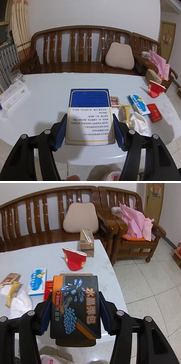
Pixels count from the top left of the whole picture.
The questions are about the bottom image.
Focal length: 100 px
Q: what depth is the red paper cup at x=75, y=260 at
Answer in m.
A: In camera coordinates, the red paper cup at x=75, y=260 has a depth of 0.360 meters.
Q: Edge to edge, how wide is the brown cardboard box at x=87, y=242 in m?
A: To grasp the brown cardboard box at x=87, y=242, the gripper must open about 0.056 meters.
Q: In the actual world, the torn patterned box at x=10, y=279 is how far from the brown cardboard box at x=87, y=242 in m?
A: The torn patterned box at x=10, y=279 and the brown cardboard box at x=87, y=242 sit about 0.338 meters from each other.
